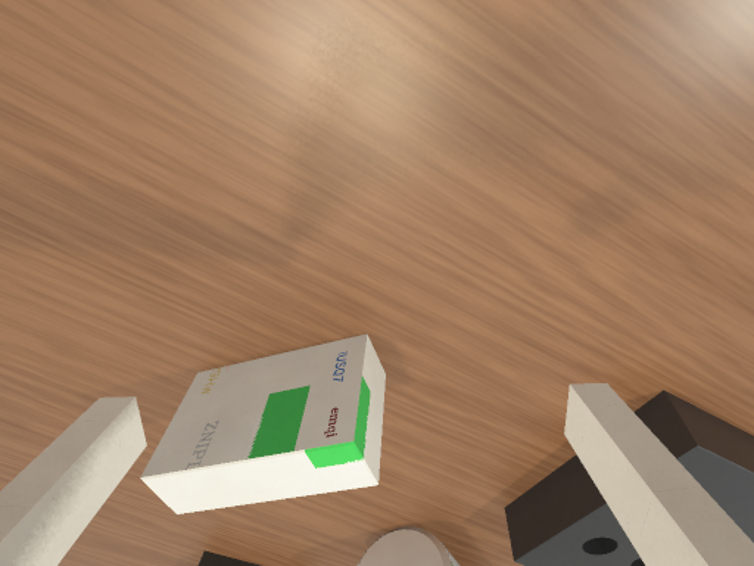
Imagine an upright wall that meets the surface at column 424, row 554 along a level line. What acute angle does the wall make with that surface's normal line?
Roughly 90°
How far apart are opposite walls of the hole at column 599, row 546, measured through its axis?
Roughly 1.9 cm
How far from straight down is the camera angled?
Roughly 34°
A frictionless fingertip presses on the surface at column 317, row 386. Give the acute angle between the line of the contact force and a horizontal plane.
Roughly 0°
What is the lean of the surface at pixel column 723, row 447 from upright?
Roughly 0°
